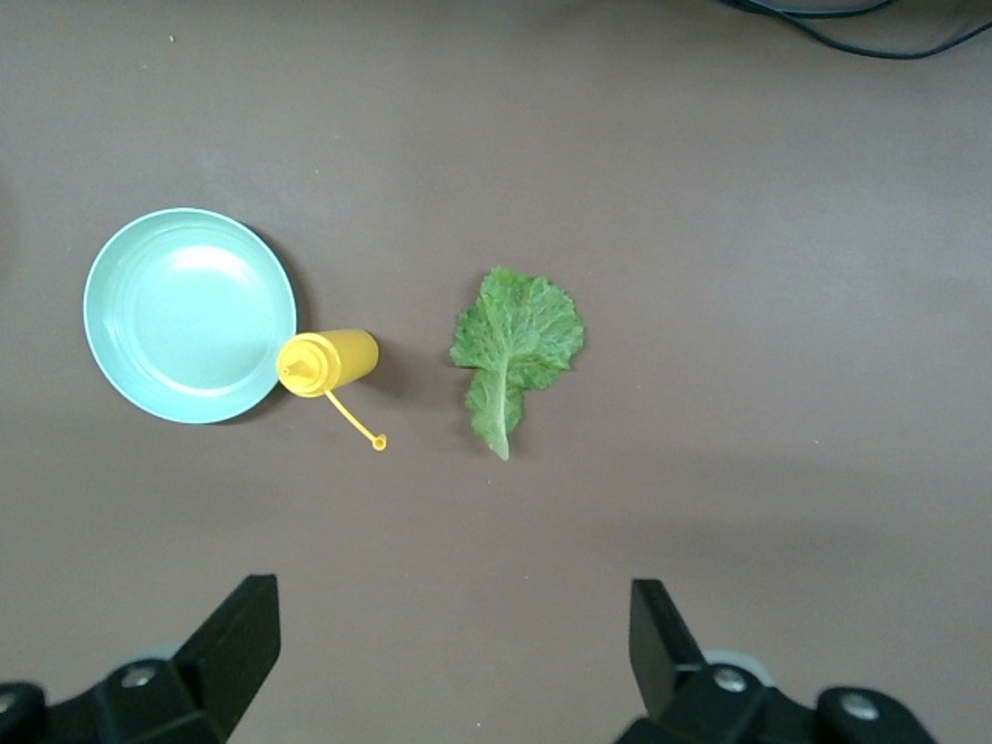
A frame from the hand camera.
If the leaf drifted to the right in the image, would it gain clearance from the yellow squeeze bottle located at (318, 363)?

Yes

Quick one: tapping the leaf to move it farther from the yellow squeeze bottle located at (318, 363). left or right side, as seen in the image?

Left

